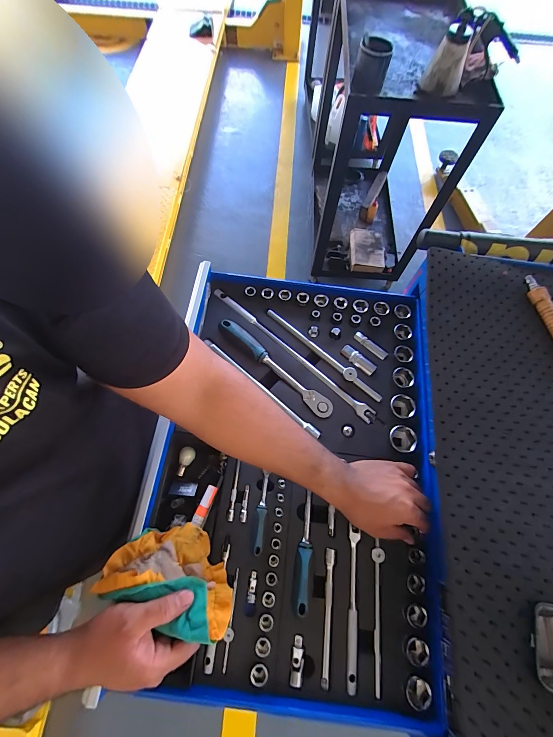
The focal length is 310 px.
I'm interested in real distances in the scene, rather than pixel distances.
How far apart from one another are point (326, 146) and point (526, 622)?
2.536 metres

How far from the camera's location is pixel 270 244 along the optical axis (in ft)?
5.939

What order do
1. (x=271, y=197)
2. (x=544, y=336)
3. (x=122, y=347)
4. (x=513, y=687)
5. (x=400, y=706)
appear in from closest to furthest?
(x=122, y=347)
(x=513, y=687)
(x=400, y=706)
(x=544, y=336)
(x=271, y=197)

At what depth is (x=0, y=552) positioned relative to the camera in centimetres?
22.9

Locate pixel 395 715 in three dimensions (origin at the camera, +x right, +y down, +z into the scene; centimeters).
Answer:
(13.8, 40.3, 35.9)

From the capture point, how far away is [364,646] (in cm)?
39.0

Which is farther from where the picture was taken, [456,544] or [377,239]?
[377,239]

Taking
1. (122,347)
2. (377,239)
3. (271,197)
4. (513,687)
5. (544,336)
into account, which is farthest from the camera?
(271,197)

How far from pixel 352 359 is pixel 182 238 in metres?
1.658

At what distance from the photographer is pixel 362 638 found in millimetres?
393

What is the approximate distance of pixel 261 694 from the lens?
359 millimetres

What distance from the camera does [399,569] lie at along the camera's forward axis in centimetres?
42.2

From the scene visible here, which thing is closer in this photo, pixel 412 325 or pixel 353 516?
pixel 353 516

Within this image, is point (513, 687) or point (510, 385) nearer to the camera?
point (513, 687)

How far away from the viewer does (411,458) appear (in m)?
0.470

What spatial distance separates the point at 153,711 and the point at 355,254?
250.3cm

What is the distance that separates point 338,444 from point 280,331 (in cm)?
21.8

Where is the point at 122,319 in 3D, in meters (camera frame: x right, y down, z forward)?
(-0.117, -0.037, 0.235)

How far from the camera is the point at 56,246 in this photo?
0.562ft

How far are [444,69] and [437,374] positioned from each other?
131.8 centimetres

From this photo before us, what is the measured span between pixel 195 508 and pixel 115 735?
1.876 m

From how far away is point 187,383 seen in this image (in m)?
0.315

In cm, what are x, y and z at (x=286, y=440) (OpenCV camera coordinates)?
(1.2, 8.7, 37.4)
